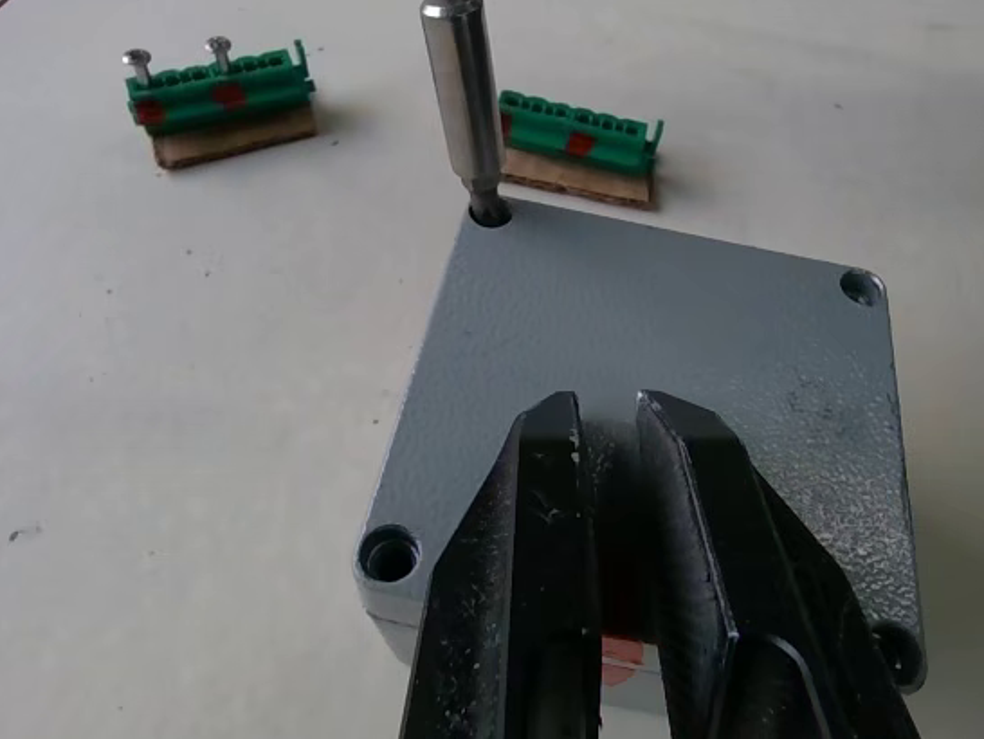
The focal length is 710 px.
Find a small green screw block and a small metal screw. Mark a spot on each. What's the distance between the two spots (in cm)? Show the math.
Small green screw block: pixel (606, 143), depth ≈ 20.2 cm
Small metal screw: pixel (137, 58), depth ≈ 18.4 cm
Difference in the image plane ≈ 12.5 cm
Depth difference = 20.2 - 18.4 = 1.8 cm
Distance = √(difference in the image plane² + depth difference²) = √(12.5² + 1.8²) = 12.6 cm
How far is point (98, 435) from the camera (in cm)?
15.4
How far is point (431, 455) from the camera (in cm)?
9.8
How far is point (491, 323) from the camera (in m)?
0.110
